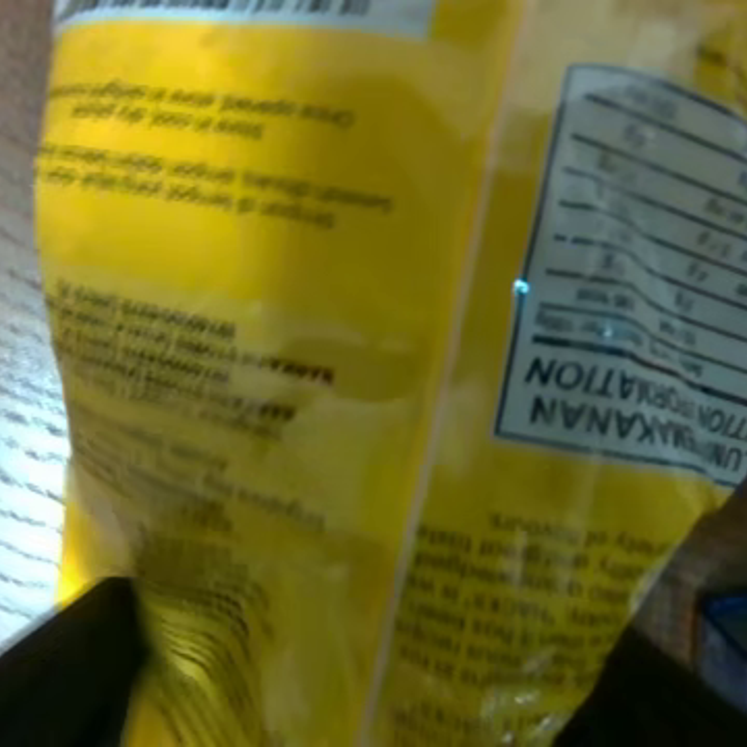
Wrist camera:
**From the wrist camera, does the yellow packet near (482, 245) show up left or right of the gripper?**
right

